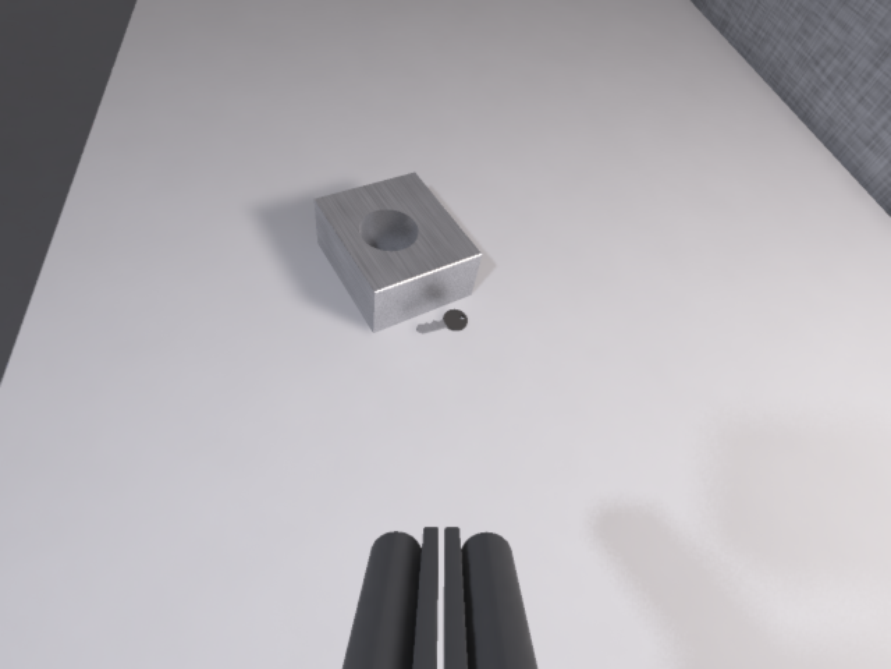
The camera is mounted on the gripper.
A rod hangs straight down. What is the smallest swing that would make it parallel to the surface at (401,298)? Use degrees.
0°.

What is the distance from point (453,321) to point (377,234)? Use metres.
0.091 meters.

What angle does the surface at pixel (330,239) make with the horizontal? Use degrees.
89°.

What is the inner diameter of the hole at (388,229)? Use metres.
0.043 meters.

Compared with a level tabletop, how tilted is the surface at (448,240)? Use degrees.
0°.

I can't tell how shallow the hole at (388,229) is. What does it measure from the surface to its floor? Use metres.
0.038 meters.

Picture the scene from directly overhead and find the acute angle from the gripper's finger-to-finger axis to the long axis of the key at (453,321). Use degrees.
32°.

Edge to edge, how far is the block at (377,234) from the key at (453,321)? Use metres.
0.007 meters.

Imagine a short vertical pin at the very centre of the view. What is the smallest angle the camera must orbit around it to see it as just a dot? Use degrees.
37°.

